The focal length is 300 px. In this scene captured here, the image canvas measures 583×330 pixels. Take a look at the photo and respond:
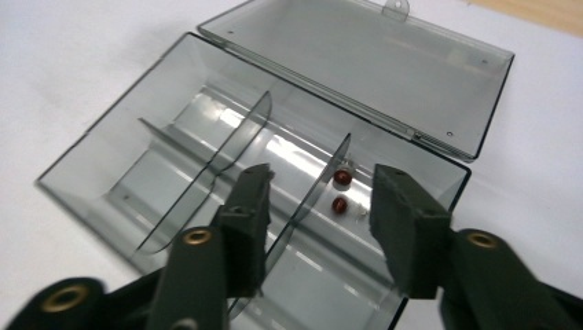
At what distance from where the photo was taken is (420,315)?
0.153m

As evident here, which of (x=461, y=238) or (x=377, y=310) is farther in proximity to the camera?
(x=377, y=310)

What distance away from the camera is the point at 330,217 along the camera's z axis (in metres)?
0.175

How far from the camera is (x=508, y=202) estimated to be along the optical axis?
0.564ft

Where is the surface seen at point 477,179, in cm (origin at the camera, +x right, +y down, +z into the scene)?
(11.2, 0.9, 17.9)

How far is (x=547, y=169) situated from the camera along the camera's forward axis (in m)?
0.177

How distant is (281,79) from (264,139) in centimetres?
4.5

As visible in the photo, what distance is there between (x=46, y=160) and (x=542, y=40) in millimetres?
366

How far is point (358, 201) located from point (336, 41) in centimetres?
12.7

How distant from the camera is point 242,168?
19.4 centimetres

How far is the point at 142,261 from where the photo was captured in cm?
17.7

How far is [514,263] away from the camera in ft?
0.196

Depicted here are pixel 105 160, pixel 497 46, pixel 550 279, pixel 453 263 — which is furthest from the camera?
pixel 497 46

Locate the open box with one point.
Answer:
[206,158]

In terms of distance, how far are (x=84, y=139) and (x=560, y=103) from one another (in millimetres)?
291

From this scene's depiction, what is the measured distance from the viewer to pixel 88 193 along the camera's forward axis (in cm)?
18.6

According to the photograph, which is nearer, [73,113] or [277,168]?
[277,168]

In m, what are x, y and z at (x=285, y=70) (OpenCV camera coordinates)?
(-0.004, -0.065, 0.206)
